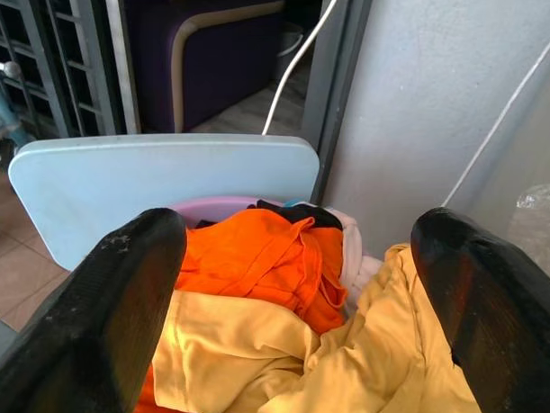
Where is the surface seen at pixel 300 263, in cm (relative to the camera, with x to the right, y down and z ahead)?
(2.2, 4.9, 31.5)

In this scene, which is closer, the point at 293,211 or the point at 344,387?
the point at 344,387

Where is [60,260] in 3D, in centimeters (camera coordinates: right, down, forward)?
(-27.9, 7.0, 47.7)

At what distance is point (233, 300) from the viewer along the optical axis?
0.28m

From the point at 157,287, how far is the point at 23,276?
116.0 cm

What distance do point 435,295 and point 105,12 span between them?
1.30 metres

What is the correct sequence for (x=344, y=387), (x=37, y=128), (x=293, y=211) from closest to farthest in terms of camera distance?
(x=344, y=387) < (x=293, y=211) < (x=37, y=128)

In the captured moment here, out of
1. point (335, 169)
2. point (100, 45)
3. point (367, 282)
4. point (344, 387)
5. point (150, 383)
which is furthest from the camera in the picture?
point (100, 45)

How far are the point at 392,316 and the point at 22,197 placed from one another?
0.42 metres

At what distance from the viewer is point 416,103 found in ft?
2.50

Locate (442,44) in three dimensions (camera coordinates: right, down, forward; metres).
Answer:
(0.316, -0.306, 0.682)

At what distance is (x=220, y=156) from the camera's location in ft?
1.47

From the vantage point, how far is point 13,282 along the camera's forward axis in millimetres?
997

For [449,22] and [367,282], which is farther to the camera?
[449,22]

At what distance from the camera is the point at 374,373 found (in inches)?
9.64

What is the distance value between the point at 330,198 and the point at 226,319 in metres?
0.75

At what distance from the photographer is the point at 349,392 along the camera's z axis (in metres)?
0.23

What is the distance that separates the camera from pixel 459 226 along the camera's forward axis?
0.09 m

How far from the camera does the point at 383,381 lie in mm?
245

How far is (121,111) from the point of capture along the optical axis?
51.54 inches

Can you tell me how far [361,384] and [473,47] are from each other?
663 millimetres

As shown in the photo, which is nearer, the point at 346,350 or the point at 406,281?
the point at 346,350

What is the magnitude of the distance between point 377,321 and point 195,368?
0.464 ft
